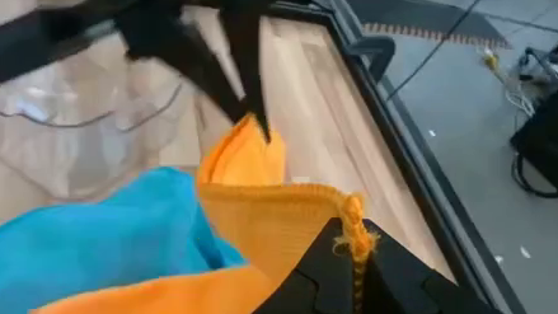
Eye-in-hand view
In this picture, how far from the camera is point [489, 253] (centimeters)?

158.2 centimeters

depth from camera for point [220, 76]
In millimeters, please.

209 millimeters

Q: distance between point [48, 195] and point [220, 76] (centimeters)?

24.9 centimeters

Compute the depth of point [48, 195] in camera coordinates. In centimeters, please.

37.5 centimeters

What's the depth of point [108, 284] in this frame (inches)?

11.9 inches

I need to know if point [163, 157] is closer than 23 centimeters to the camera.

Nope

